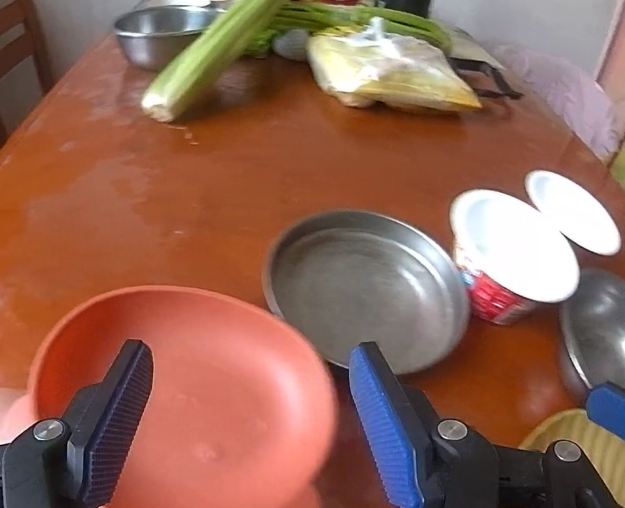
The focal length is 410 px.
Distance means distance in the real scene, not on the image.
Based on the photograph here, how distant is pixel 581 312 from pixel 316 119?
13.33 inches

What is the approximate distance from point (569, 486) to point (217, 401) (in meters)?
0.18

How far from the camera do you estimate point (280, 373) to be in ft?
0.71

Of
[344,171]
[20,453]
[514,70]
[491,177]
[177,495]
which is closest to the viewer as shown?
[20,453]

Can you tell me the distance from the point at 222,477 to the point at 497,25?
1514 mm

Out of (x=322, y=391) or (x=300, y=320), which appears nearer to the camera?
(x=322, y=391)

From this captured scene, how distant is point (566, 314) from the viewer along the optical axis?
0.800 ft

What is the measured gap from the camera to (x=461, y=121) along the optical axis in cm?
52.6

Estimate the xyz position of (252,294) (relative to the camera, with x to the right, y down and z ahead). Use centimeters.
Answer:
(-4.0, 2.7, 27.1)

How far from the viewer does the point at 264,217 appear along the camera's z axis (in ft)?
1.06

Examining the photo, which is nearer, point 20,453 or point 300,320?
point 20,453

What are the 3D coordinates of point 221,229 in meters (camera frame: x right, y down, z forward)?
(-0.069, -0.019, 0.307)

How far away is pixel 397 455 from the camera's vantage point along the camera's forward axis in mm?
79

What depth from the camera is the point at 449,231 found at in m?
0.35

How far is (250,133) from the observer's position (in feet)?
1.34

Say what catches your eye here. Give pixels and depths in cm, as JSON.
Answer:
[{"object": "salmon-pink plate", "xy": [210, 373], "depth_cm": 21.8}]

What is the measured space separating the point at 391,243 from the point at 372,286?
0.148ft

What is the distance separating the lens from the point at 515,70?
3.842 feet
